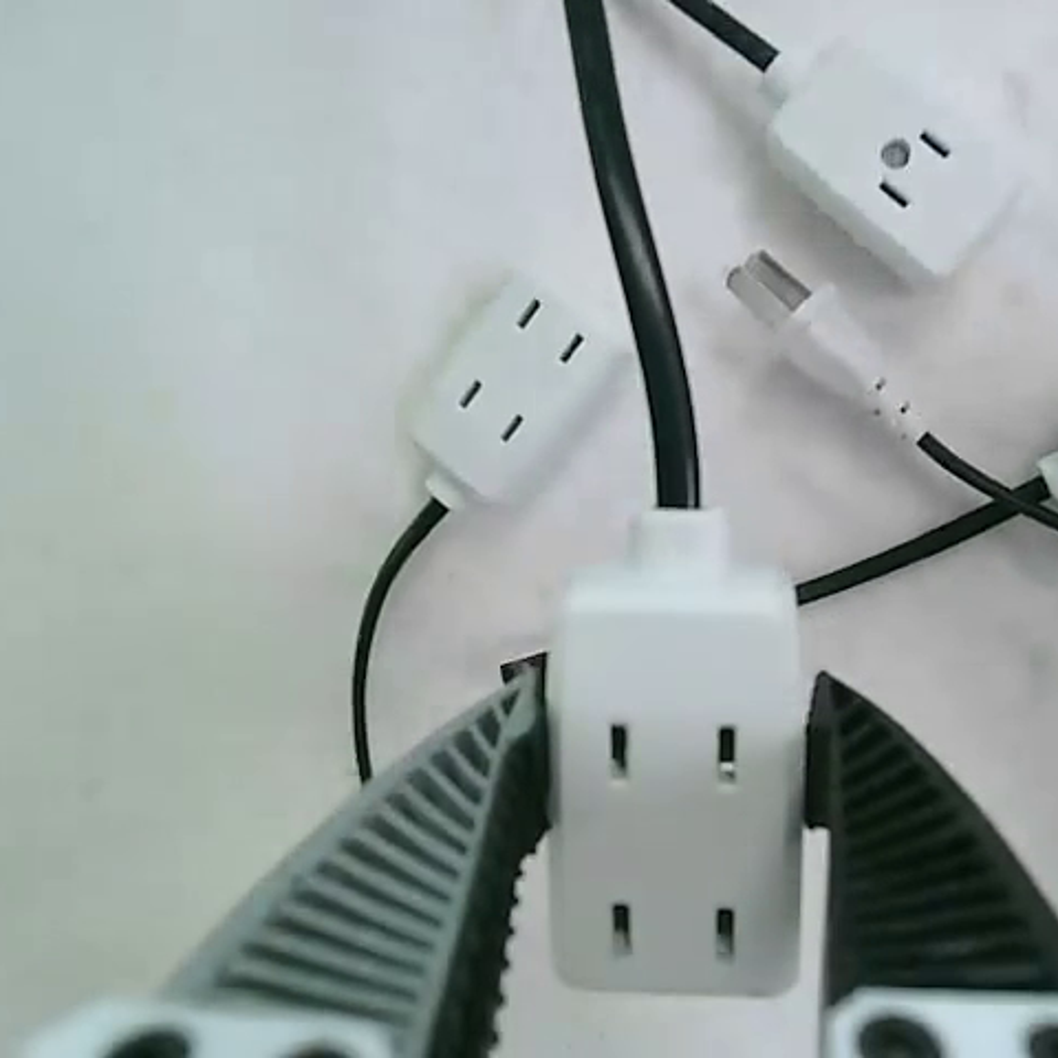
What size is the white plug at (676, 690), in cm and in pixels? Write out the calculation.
Physical size ≈ 5.8 cm
Opposite edges: (676, 512), (676, 992)
Size in the image = 992 - 512 = 480 px
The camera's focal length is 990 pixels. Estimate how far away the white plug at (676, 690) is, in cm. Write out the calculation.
Distance = focal length * physical size / size in the image = 990 * 5.8 / 480 = 12.0 cm
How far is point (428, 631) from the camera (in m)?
0.24
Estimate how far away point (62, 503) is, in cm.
25.8
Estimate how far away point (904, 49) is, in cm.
21.9
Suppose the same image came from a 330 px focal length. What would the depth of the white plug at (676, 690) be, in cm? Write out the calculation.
Distance = focal length * physical size / size in the image = 330 * 5.8 / 480 = 4.0 cm
